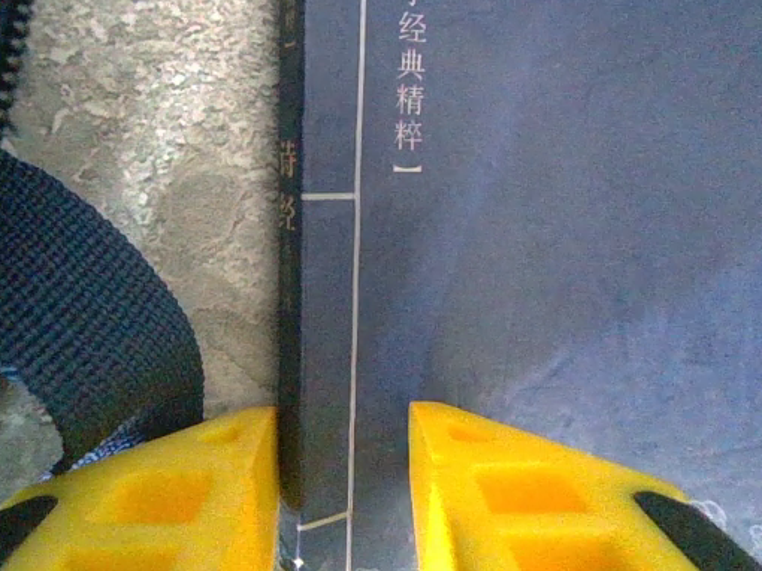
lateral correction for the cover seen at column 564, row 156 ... right
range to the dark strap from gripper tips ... 0.047 m
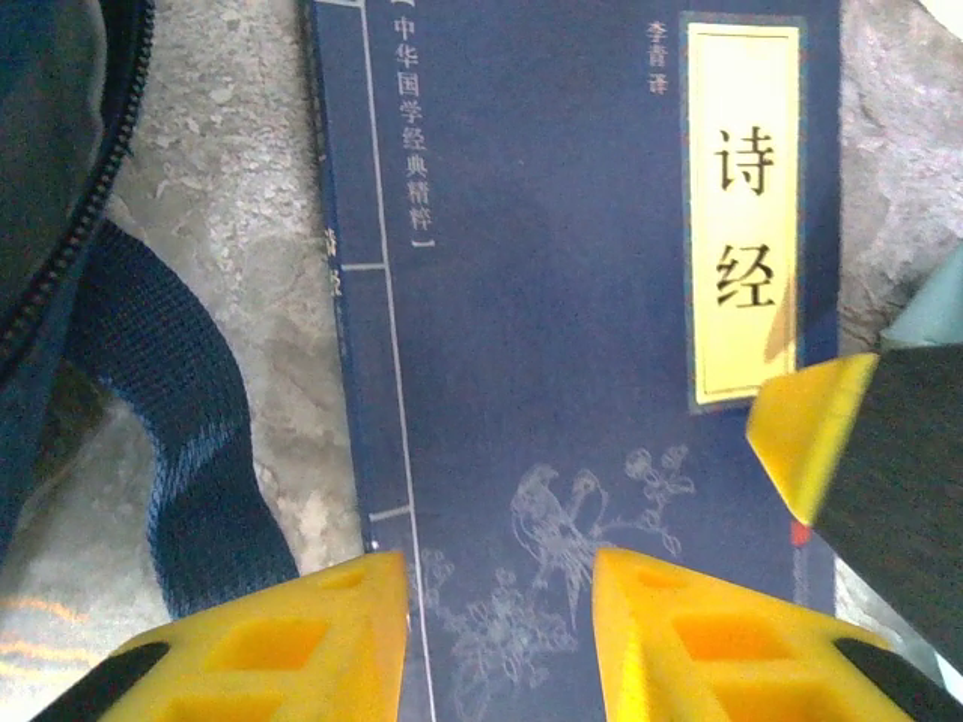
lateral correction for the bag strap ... left
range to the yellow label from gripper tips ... 0.110 m
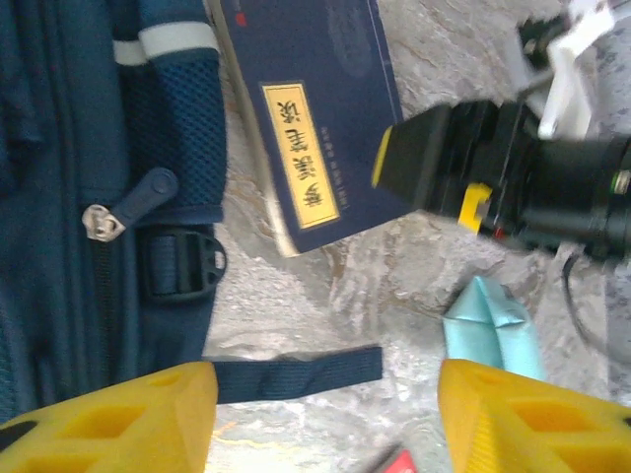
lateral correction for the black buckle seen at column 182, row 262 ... left
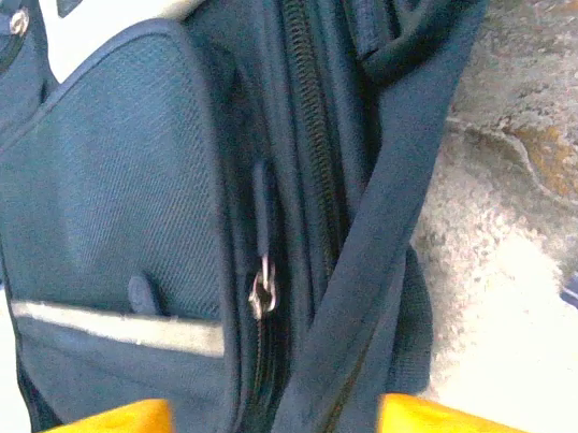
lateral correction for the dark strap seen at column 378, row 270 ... right
